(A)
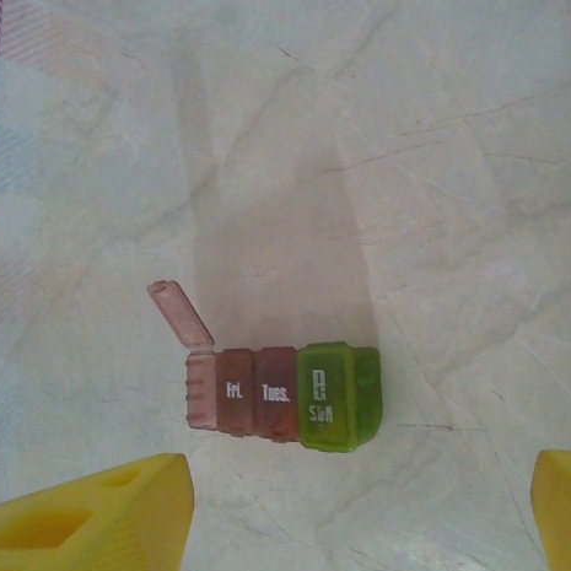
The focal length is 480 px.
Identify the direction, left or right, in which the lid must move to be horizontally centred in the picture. right
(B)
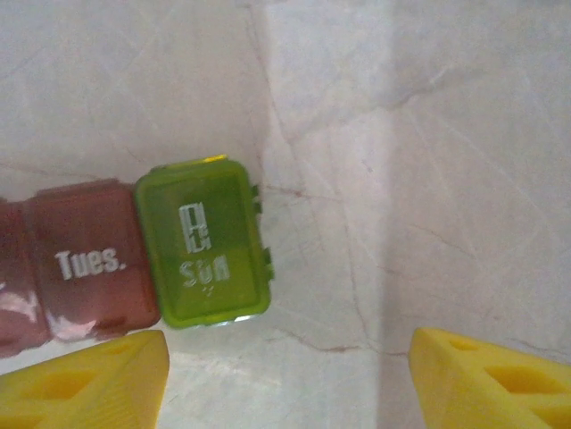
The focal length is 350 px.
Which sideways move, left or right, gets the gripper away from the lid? right
